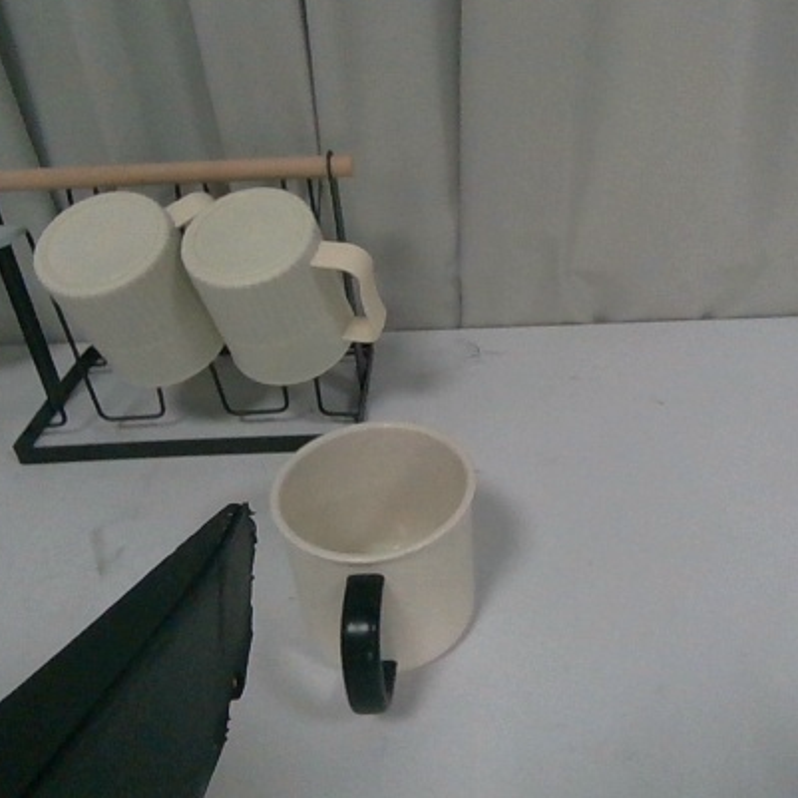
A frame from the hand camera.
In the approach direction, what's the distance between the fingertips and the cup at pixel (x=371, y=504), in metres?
0.250 m
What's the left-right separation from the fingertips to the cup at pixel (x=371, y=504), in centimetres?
6.8 cm left
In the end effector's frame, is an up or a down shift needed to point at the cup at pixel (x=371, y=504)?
down
